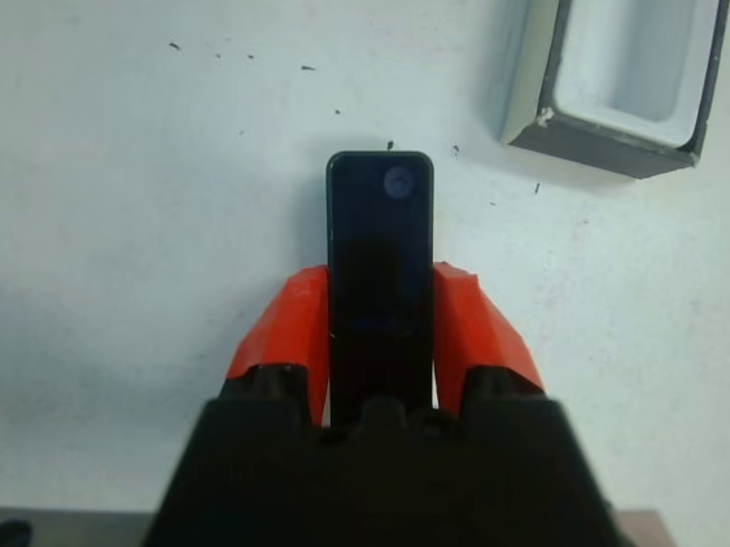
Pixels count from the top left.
Q: Any idea how far the point at (551,218) is from the point at (537,16) (inches)?
A: 2.1
Q: Looking at this photo, what's the depth of the point at (551,218) (inches)?
A: 4.6
Q: Estimate depth: the point at (341,178). [inches]
A: 3.9
Q: Range to the point at (537,16) (inches)?
A: 4.3
Q: Guess how far the point at (371,261) is from the lens. [inches]
A: 4.0
Q: depth of the point at (696,132)
[inches]
A: 4.0
